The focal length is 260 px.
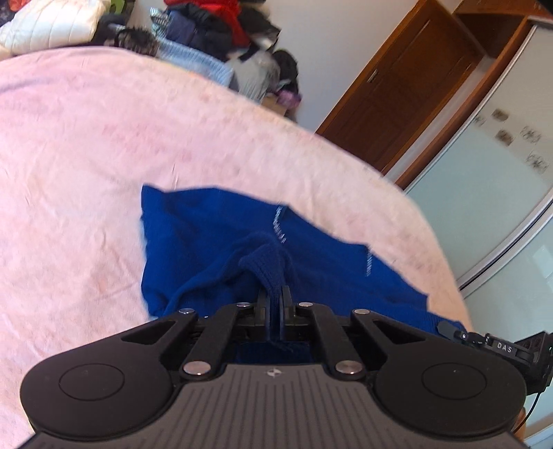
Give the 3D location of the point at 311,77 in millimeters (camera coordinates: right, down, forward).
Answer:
(341, -1381, 2056)

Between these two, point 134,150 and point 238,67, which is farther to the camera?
point 238,67

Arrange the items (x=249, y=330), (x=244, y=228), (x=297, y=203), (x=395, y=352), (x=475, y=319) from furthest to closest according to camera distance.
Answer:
(x=475, y=319), (x=297, y=203), (x=244, y=228), (x=249, y=330), (x=395, y=352)

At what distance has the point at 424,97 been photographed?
2.019 meters

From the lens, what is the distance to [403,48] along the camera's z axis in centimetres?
172.8

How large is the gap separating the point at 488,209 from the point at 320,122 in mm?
1835

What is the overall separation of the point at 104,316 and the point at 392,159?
2.866 meters

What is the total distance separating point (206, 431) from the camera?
0.124 ft

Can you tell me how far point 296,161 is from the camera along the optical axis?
0.541 meters

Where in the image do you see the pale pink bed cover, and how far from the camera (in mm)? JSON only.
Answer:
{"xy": [86, 155], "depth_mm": 246}

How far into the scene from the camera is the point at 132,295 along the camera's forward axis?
19.1cm

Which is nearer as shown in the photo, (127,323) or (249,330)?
(249,330)

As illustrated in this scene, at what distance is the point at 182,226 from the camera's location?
9.17 inches

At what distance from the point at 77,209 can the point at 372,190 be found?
26.75 inches

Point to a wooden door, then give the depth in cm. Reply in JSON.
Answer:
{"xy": [408, 90], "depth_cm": 200.1}

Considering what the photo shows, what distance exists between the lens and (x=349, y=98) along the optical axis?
2131mm

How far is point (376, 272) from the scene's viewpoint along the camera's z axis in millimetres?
404

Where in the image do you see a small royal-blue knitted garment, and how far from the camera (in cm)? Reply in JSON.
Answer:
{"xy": [214, 234], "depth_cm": 25.9}

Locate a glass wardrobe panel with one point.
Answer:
(490, 180)

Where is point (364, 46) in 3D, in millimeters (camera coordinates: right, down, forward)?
(818, -1649, 1816)

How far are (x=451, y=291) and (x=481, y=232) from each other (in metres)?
0.561
